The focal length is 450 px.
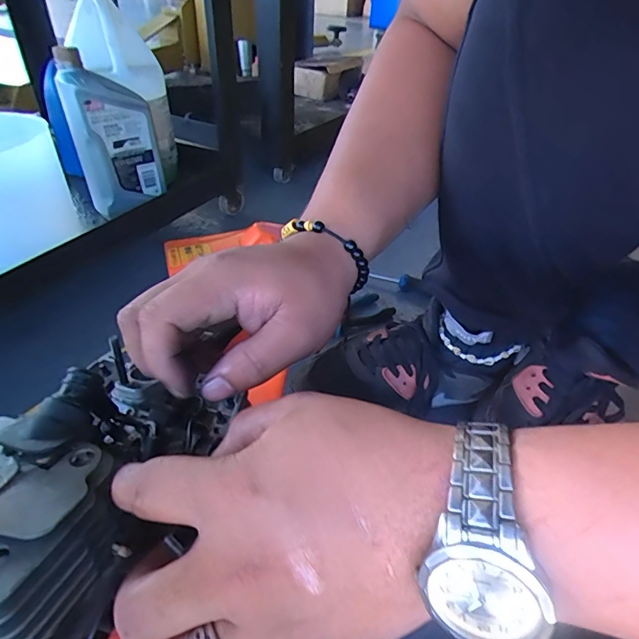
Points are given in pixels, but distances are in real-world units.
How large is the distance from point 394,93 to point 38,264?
0.44 m

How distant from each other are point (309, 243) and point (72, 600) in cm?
20.5

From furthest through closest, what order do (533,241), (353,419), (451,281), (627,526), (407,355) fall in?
(407,355), (451,281), (533,241), (353,419), (627,526)

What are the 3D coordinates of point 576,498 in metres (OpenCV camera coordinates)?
(0.075, 0.053, 0.132)

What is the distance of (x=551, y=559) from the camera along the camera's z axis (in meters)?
0.13

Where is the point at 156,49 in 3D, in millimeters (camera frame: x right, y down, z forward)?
(-543, -897, 1494)

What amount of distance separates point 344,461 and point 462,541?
4.5cm

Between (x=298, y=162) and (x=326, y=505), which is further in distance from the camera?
(x=298, y=162)

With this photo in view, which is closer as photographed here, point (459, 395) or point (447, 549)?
point (447, 549)

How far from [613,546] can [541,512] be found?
0.74 inches

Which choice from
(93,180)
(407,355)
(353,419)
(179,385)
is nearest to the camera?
(353,419)

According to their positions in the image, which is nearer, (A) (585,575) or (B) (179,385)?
(A) (585,575)

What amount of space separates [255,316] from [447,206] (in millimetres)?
190

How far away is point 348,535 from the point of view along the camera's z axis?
0.15 metres

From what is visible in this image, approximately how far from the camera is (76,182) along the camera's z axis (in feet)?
2.82

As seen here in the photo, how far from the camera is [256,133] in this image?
897 millimetres

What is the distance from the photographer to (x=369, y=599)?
0.501ft

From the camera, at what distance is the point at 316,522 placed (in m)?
0.15

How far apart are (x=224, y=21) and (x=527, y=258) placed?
2.068 feet

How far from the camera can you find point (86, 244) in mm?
570

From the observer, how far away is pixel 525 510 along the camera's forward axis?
138 mm

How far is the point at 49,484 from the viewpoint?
19.2 centimetres

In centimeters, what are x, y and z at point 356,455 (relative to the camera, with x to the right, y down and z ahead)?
(1.3, 4.9, 16.0)
